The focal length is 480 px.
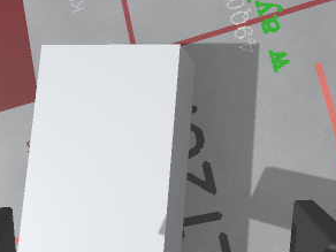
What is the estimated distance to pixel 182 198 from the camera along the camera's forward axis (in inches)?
6.86

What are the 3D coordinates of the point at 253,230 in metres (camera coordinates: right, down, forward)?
(0.030, 0.037, 0.172)

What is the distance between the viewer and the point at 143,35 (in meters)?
0.19

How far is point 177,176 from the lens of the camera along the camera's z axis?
6.51 inches

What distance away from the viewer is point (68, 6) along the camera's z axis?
20.2 cm

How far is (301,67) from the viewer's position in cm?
17.5

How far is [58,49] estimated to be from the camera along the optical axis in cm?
17.0

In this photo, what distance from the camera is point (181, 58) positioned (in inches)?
6.35

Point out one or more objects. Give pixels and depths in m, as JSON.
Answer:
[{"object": "block", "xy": [105, 186], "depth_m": 0.159}]

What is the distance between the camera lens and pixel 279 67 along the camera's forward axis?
0.582 feet
